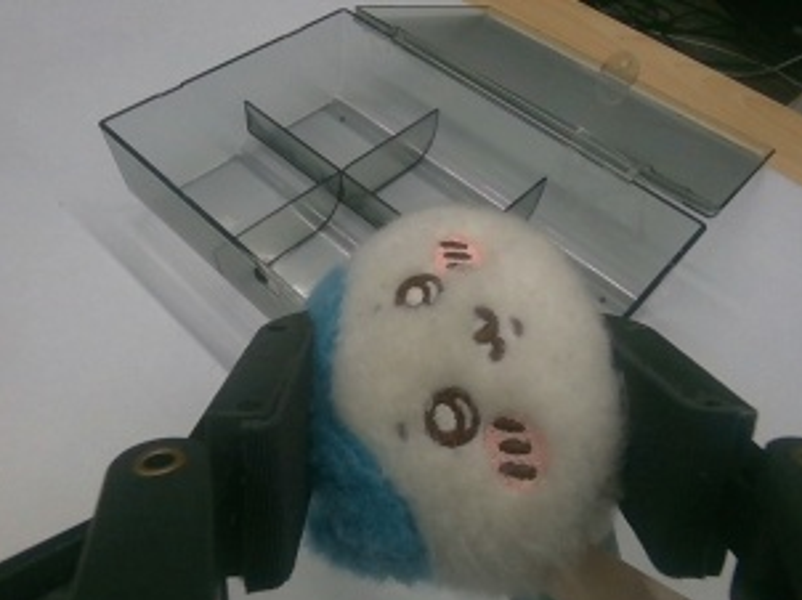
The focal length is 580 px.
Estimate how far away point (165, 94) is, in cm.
21.8
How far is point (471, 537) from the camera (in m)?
0.07
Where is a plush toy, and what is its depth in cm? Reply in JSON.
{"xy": [468, 418], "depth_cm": 7.1}
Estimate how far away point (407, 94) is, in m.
0.26
